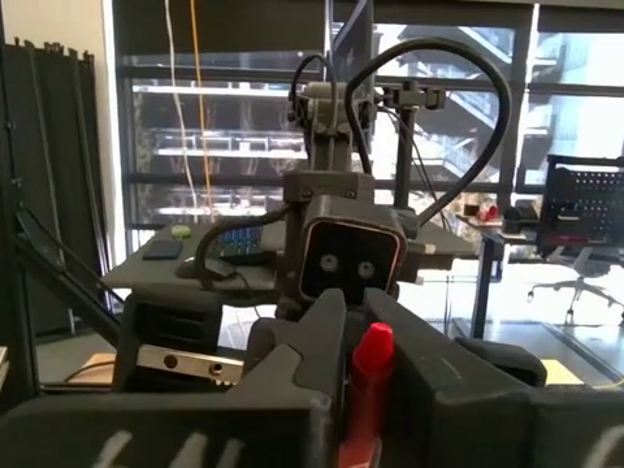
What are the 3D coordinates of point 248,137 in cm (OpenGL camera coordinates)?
(-48.9, 75.2, -327.7)

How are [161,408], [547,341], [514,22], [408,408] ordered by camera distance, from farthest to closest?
[514,22] → [547,341] → [408,408] → [161,408]

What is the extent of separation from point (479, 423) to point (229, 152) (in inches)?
133.69

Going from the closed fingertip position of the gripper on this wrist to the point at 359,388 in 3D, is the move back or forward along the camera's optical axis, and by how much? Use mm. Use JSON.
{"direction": "back", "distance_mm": 27}

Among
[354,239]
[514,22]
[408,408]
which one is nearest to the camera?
[408,408]

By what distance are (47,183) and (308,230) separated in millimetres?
3076

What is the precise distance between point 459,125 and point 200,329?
11.526 feet

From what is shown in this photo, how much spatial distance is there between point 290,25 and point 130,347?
3.251m

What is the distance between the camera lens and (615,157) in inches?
75.16

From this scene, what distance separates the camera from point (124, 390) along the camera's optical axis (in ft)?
0.613

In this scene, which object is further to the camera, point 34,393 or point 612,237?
point 612,237

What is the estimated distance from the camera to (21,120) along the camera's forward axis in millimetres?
2588

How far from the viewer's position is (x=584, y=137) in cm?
335.6

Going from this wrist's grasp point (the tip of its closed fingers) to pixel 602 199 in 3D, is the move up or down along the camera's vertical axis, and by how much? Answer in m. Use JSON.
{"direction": "up", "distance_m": 0.180}

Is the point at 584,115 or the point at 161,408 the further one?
the point at 584,115

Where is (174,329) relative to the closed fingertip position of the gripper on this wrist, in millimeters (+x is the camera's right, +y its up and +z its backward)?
(-72, -23, -74)

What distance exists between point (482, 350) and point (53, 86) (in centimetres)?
330.9

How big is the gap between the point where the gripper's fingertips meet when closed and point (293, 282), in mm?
93

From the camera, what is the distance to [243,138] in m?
3.280

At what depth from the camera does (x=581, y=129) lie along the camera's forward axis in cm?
334.5

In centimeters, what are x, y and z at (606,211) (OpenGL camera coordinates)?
(139.2, 10.7, -195.7)

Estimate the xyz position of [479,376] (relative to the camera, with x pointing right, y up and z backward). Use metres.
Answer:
(0.025, -0.021, -0.063)

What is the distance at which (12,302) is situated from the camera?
0.459 metres

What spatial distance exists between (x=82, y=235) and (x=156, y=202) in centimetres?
64.4

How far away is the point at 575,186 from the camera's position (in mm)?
1928

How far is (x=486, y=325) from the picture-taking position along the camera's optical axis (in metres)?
2.969

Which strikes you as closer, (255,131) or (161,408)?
(161,408)
